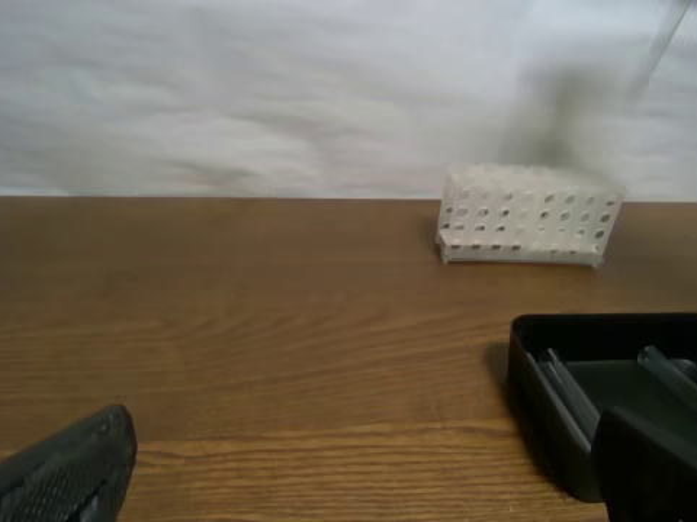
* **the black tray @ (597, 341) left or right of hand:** Right
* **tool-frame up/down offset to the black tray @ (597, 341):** Down 15 cm
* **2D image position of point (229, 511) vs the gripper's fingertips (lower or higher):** Lower
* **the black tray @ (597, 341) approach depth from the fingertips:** 24 cm
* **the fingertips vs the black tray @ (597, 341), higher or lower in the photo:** Lower
